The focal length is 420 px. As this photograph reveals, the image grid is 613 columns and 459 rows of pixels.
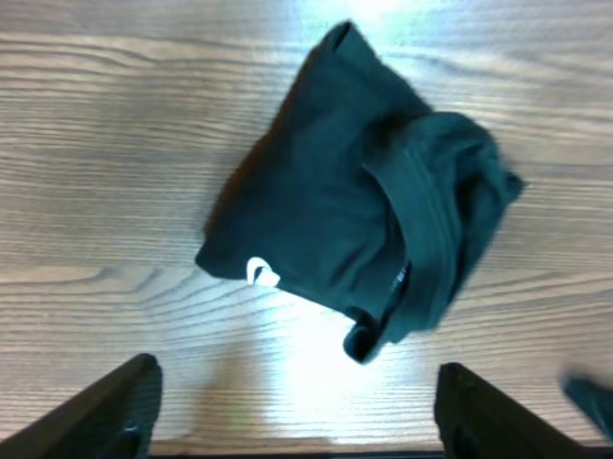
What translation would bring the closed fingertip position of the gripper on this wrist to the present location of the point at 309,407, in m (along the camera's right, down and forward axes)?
(0.005, 0.132, 0.289)

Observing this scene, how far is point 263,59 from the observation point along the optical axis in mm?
264

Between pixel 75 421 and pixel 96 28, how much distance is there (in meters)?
0.259

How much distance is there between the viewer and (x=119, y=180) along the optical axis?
0.288 metres

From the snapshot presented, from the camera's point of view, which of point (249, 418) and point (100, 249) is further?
point (249, 418)

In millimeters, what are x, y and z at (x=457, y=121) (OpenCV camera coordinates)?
(81, -58, 223)

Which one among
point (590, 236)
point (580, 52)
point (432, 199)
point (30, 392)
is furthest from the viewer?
point (30, 392)

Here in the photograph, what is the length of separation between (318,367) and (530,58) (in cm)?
28.8

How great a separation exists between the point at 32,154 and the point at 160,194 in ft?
0.286

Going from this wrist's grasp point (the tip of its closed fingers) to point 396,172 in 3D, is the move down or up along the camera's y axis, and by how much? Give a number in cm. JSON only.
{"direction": "up", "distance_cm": 6.3}

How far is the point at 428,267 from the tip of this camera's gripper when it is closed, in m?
0.156

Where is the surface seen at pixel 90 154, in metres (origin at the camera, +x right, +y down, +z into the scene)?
(-0.148, -0.051, 0.280)

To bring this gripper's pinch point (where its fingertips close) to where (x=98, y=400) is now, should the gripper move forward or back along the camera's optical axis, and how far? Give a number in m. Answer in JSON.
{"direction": "back", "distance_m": 0.027}

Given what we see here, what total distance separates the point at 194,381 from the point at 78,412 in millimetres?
323

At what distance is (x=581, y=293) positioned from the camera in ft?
1.162

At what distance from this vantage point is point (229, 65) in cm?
26.4

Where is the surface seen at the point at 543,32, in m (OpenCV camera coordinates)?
(0.154, -0.128, 0.269)

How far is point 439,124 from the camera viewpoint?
0.722 ft

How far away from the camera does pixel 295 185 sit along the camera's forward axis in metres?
0.247

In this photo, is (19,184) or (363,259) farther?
(19,184)

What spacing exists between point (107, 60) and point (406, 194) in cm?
20.2

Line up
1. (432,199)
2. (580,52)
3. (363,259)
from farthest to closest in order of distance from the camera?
(580,52)
(363,259)
(432,199)

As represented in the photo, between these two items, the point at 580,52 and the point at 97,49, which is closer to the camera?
the point at 97,49

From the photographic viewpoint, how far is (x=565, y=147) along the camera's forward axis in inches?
11.85

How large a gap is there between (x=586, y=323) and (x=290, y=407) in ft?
0.906

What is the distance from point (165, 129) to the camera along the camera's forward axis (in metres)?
0.277

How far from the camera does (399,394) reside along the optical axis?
0.385 metres
